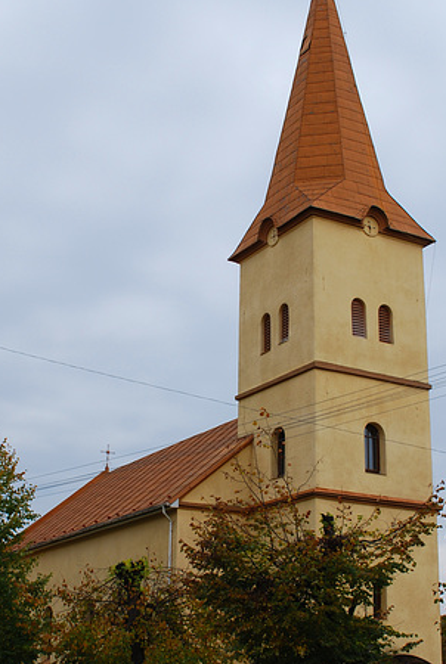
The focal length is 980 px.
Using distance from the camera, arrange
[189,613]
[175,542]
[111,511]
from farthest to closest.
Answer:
[111,511]
[175,542]
[189,613]

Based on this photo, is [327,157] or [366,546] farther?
[327,157]

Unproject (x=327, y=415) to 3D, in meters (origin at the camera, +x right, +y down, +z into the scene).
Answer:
(2.86, 2.29, 26.91)

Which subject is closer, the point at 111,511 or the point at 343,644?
the point at 343,644

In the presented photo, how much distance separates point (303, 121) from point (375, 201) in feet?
12.8

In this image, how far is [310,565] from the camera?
16.9 m

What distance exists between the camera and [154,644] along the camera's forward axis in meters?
18.5

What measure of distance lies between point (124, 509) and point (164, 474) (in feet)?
7.26

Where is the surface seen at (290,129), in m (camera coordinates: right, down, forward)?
(2.23, -6.75, 32.90)

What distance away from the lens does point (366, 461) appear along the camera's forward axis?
1083 inches

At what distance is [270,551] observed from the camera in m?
17.7

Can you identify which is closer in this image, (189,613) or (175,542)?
(189,613)

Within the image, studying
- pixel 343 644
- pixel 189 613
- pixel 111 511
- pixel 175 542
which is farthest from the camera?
pixel 111 511

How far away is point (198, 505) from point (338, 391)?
505 centimetres

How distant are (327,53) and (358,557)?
20.7 meters

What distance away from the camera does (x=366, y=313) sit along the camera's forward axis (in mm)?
28787

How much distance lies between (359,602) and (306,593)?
107cm

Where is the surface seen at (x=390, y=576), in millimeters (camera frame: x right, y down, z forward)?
(3174, 4629, 18490)

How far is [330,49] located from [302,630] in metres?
22.4

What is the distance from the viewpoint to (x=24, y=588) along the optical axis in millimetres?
22990

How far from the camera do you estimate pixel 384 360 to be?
28602mm

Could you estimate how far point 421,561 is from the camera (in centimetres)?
2676

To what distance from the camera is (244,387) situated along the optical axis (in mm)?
30765
